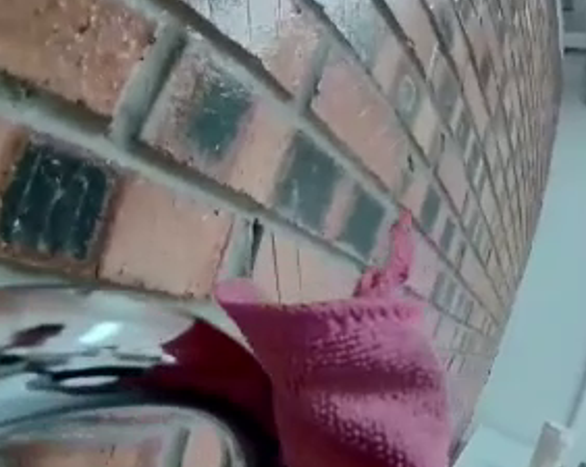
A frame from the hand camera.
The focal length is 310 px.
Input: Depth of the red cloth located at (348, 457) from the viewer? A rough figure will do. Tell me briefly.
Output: That's 5 centimetres.
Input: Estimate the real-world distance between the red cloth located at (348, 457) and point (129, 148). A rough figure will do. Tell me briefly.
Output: Around 13 centimetres.
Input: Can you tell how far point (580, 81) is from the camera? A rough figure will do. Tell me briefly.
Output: It's roughly 118 centimetres from the lens.
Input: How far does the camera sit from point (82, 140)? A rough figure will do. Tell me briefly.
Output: Its depth is about 11 centimetres.
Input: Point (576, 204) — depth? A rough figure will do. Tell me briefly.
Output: Approximately 103 centimetres.
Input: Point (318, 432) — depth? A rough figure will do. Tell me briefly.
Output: Roughly 5 centimetres.
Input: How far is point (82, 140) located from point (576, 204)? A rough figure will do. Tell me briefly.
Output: Somewhere around 154 centimetres.
